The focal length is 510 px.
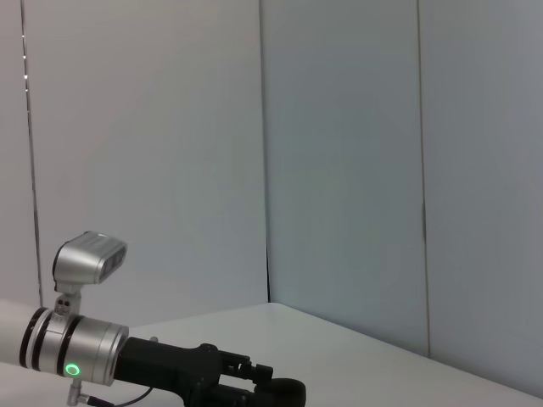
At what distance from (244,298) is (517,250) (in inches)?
21.36

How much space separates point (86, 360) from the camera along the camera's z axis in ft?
1.388

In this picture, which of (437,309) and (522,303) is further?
(437,309)

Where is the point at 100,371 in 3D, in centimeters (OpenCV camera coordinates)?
(-14.5, 13.7, 42.4)

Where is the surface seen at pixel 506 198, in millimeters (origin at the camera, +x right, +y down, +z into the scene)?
(257, -7, 582)

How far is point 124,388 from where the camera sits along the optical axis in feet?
2.005

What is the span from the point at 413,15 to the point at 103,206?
1.791ft

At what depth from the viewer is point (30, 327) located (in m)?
0.425

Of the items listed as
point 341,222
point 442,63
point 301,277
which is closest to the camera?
point 442,63

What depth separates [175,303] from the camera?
91.1 centimetres

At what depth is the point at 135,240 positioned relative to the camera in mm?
866

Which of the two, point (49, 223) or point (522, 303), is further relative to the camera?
point (49, 223)

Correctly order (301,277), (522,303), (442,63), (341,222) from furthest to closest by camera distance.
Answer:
(301,277) > (341,222) > (442,63) > (522,303)

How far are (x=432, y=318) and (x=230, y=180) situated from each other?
0.445 meters

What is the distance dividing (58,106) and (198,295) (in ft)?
1.294

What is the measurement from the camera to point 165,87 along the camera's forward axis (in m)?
0.881

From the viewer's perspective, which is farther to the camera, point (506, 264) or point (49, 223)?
point (49, 223)

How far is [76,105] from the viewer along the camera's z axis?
31.69 inches

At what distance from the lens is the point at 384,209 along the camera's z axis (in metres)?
0.746

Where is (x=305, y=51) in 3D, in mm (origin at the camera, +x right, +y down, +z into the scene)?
(49, -260, 872)

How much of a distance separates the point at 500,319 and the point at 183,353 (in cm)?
37.6

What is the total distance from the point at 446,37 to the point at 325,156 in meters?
0.281

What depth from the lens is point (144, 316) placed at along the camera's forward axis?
2.893ft
